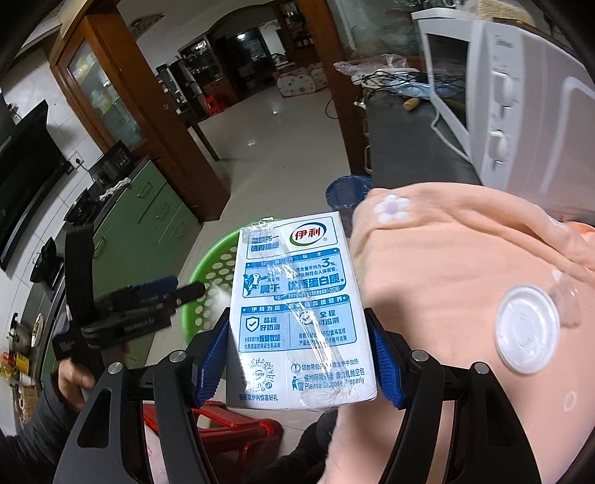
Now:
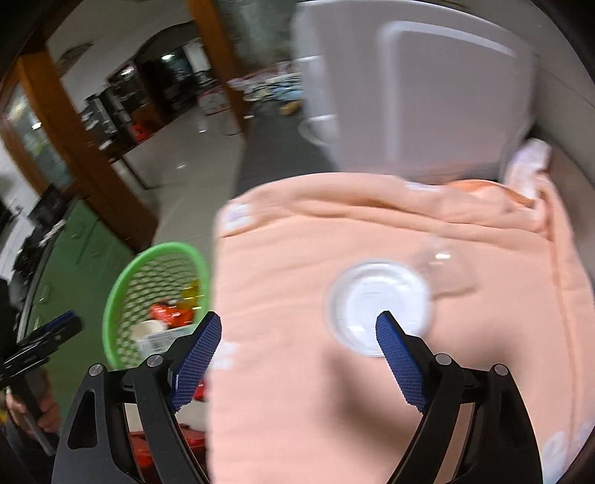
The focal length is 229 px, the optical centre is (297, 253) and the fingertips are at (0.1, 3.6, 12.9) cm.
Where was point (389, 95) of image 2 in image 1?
[557, 136]
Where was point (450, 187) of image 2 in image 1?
[571, 227]
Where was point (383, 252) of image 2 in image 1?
[529, 278]
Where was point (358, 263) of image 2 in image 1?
[516, 285]
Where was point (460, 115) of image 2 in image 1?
out of view
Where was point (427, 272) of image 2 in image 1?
[555, 303]
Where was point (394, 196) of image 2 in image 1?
[540, 226]
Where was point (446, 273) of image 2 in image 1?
[565, 307]
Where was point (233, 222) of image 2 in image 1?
[388, 215]
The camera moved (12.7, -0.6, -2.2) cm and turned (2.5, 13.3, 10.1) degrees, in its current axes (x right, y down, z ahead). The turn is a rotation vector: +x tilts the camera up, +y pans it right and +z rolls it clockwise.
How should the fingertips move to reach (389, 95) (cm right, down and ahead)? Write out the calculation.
Match in image 1: (557, 136)
Lens distortion: too large to triangulate
Depth by eye ~ 16.6 cm
Right of the camera ~ 8.8 cm
Down from the camera ~ -14.9 cm
From the fingertips = (right, down, depth) - fingertips = (8.8, -14.9, 16.6) - (0.1, 3.6, 12.9) = (8.7, -18.5, 3.7) cm
Between the fingers? no
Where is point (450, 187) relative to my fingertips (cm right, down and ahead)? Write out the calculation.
Match in image 1: (571, 227)
Lens distortion: too large to triangulate
Depth by eye ~ 22.1 cm
Right of the camera ~ 18.3 cm
Down from the camera ~ -7.9 cm
From the fingertips = (right, down, depth) - fingertips = (18.3, -7.9, 22.1) - (0.1, 3.6, 12.9) = (18.2, -11.5, 9.2) cm
Between the fingers? no
